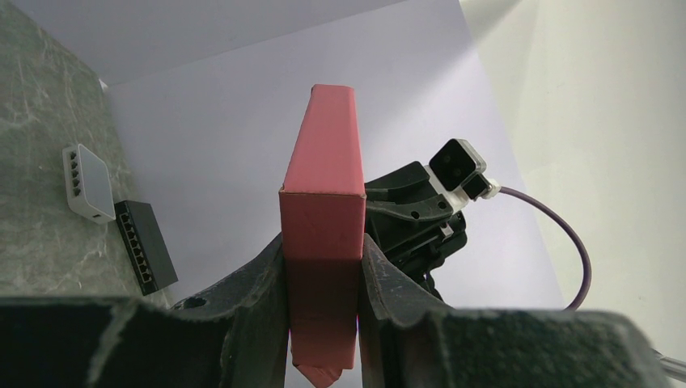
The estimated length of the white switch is 0.114 meters.
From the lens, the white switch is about 0.477 meters away.
